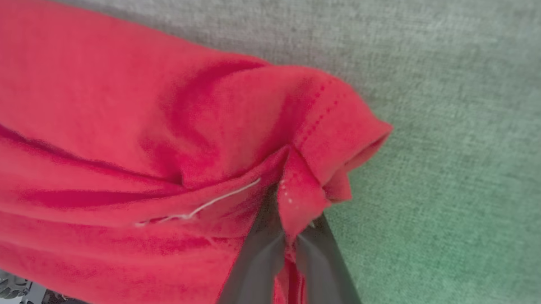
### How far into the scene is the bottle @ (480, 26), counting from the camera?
No bottle in this image

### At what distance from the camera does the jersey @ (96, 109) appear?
8.3 centimetres

